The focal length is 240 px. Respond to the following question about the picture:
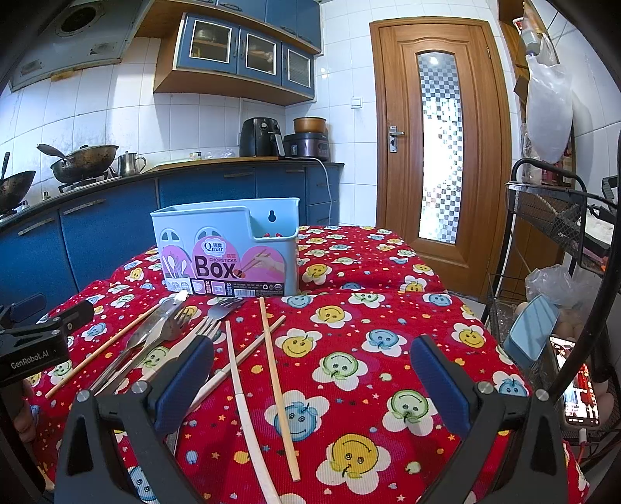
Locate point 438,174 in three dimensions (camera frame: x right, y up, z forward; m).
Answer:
(0.772, 0.576, 1.216)

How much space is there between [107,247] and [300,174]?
40.85 inches

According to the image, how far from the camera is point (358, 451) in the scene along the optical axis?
0.331 ft

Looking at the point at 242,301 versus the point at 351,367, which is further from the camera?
the point at 242,301

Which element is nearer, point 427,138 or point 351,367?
point 351,367

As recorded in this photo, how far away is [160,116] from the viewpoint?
3.038ft

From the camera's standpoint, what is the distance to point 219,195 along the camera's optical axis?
89.6 cm

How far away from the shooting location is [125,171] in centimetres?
81.3

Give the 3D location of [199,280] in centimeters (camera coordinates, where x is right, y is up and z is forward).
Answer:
(-13.9, -1.4, 27.3)

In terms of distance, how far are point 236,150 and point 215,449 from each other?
1.66 m

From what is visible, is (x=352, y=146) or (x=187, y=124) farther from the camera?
(x=352, y=146)

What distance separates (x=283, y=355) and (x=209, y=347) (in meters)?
0.10

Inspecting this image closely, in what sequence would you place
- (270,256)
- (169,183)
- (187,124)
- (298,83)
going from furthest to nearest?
(298,83) → (187,124) → (169,183) → (270,256)

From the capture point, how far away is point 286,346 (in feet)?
0.63

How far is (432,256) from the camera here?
55.17 inches

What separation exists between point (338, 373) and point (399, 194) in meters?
1.47

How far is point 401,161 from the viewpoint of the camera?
131.7cm

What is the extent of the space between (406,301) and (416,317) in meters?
0.03

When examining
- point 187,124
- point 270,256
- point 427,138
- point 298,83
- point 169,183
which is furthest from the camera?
point 298,83

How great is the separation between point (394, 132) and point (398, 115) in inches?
4.67

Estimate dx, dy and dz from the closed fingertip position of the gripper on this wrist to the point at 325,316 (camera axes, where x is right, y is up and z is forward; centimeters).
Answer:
(1.3, -1.1, 10.4)

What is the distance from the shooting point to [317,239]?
1.558 feet

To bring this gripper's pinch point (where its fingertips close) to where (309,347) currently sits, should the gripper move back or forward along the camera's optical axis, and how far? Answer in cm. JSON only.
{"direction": "forward", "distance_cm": 5.9}

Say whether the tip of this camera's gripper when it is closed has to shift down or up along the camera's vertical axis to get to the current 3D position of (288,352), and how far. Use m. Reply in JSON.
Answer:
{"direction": "down", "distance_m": 0.031}

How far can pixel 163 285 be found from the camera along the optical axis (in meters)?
0.33

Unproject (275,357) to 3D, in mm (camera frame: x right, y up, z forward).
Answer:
(-28, -70, 178)

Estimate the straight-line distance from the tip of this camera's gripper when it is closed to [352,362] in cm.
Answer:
6.1
